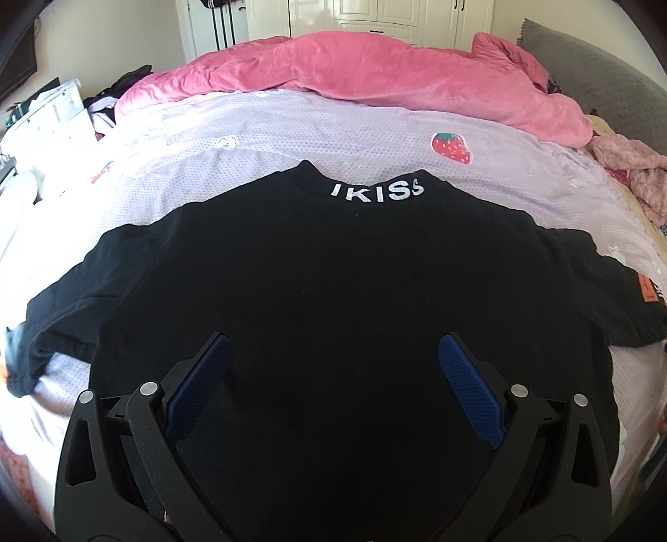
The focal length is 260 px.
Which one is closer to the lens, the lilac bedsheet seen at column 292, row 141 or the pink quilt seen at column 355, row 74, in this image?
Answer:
The lilac bedsheet is closest.
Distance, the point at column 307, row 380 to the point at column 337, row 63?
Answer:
Approximately 52.1 cm.
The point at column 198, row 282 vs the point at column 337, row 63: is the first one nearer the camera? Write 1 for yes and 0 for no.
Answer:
1
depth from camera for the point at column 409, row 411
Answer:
I'd estimate 12.4 cm.
